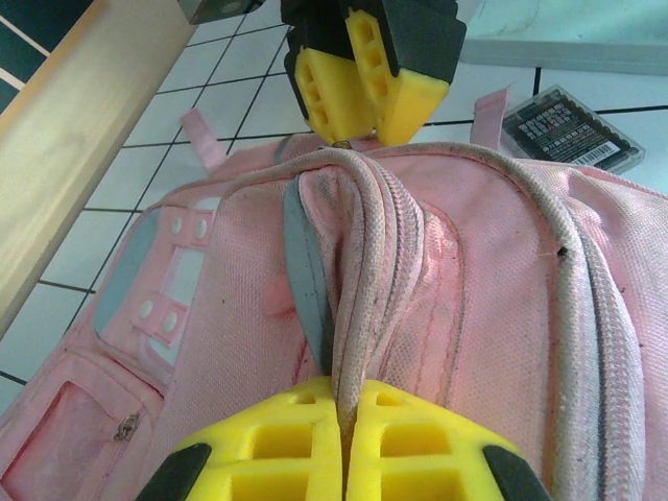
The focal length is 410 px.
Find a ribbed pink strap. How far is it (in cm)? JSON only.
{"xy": [491, 106], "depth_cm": 33.2}
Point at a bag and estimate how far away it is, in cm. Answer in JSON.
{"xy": [474, 279], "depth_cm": 10.1}
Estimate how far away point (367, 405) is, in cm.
7.8
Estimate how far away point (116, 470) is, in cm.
21.9
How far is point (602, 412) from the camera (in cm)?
8.0
